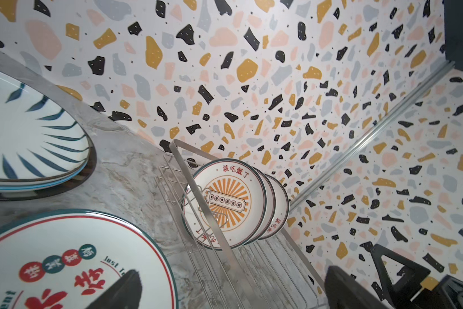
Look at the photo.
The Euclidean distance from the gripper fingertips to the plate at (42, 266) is 21.6 cm.
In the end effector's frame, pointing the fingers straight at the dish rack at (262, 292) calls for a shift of 7.7 cm right and 35.6 cm down.
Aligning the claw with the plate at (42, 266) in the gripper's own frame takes 19.0 cm left and 7.5 cm down.
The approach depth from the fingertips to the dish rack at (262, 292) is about 22.5 cm.
